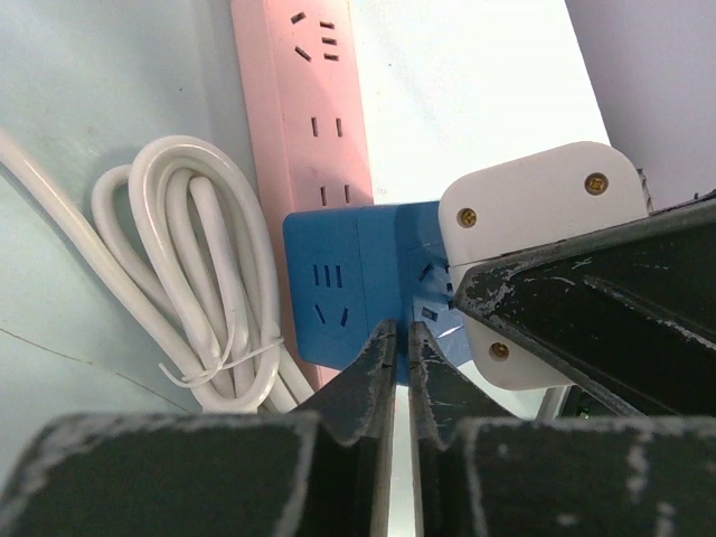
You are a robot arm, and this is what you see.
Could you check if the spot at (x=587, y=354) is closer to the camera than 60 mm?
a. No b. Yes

a. No

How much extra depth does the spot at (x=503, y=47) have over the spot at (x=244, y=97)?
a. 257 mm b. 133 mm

b. 133 mm

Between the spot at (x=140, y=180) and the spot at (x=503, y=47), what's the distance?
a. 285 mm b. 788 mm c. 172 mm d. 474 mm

a. 285 mm

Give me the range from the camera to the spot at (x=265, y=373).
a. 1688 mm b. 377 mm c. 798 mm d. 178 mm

d. 178 mm

